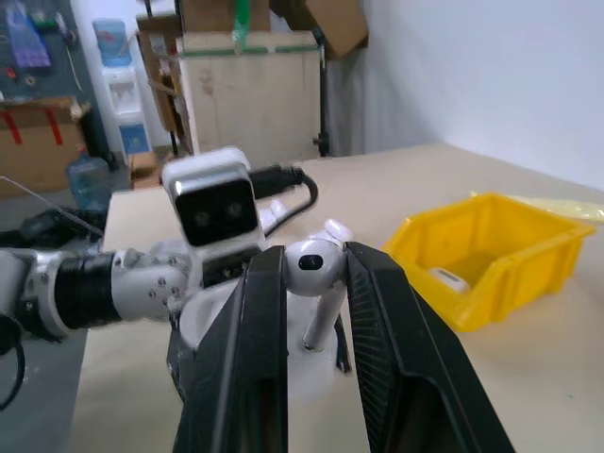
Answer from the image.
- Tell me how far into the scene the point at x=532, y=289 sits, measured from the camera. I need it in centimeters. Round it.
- 36 cm.
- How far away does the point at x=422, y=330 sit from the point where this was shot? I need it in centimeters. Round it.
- 6 cm.
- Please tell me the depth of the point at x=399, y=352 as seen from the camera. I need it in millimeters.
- 61 mm.
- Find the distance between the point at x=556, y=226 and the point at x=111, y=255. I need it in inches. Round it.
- 17 in.
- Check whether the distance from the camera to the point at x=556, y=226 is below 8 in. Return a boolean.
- False
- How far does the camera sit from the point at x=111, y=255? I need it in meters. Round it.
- 0.29 m.
